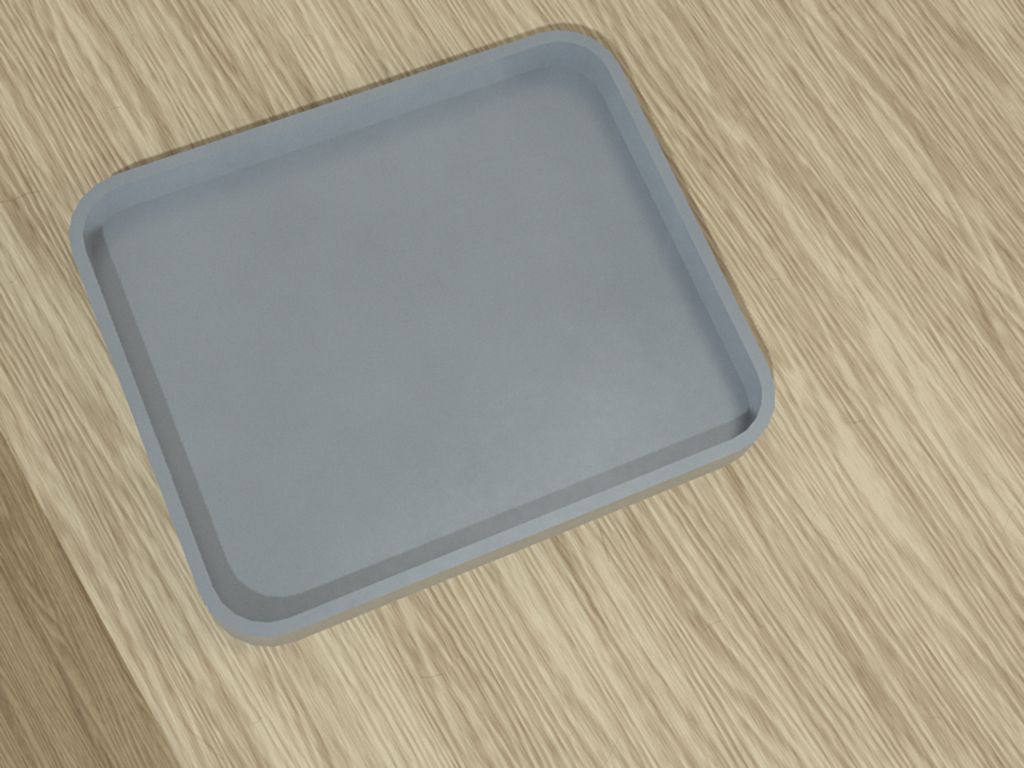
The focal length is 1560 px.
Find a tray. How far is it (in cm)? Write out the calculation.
Location: (416, 332)
Edge pixels: (140, 434), (692, 213)
Span in the image = √((692 − 140)² + (434 − 213)²) = 595 px
Actual span ≈ 24.1 cm
Depth = focal length × actual span / span in the image = 1560 × 24.1 / 595 = 63.2 cm
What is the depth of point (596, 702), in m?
0.61
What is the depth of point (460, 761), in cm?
59.5
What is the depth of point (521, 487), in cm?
62.8
